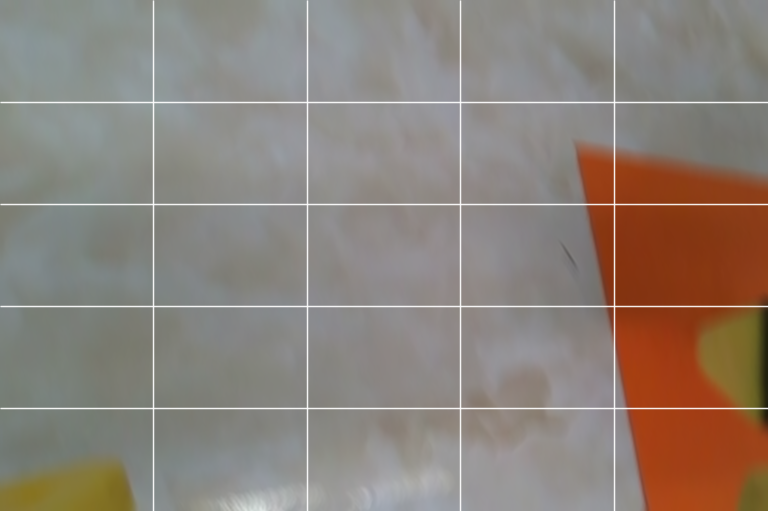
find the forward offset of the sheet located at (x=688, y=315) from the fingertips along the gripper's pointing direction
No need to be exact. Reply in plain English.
19 cm in the pointing direction.

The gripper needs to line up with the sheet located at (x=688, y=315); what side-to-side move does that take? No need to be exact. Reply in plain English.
It comes to 12 cm right.

